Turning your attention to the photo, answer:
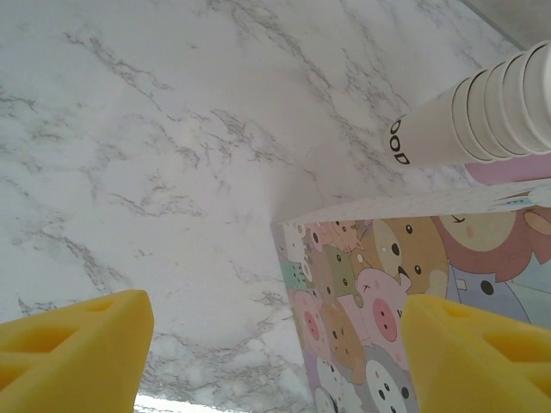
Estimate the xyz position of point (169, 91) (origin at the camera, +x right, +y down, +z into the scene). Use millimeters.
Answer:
(-101, -110, 322)

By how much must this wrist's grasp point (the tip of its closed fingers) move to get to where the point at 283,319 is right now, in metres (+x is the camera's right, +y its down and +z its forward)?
(0.009, 0.089, 0.254)

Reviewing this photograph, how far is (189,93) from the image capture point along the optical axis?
1.081 ft

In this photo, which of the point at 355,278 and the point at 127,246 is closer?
the point at 355,278

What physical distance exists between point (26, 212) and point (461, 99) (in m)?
0.388

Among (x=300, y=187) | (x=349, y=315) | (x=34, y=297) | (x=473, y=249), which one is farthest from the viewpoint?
(x=300, y=187)

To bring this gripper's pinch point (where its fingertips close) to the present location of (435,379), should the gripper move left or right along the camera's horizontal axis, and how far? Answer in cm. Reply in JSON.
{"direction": "right", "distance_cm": 3.6}

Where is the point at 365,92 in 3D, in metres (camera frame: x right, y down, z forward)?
(0.113, -0.139, 0.411)

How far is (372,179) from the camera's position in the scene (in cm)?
40.5

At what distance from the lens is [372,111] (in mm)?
413

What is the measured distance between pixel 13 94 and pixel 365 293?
1.045ft

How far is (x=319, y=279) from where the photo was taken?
279mm

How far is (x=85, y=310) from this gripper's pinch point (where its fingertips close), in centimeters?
4.9

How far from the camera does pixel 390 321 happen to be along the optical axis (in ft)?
0.664

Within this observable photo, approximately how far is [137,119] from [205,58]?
0.307 feet

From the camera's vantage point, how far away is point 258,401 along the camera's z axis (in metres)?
0.332

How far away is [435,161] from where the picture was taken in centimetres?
36.1

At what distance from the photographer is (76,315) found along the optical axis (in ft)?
0.246

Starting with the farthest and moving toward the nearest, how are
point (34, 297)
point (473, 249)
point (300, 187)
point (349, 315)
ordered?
point (300, 187)
point (34, 297)
point (349, 315)
point (473, 249)

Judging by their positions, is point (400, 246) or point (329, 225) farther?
point (329, 225)

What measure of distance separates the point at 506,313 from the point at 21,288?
0.325 m

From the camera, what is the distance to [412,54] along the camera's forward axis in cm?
44.6

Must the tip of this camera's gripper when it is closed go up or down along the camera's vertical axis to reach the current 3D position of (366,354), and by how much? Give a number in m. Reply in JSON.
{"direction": "down", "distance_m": 0.076}

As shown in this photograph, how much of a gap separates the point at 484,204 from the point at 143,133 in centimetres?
27.7

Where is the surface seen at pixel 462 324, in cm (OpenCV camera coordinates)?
(4.1, 2.6, 7.2)

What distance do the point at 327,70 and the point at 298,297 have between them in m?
0.260

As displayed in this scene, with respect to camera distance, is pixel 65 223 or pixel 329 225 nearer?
pixel 329 225
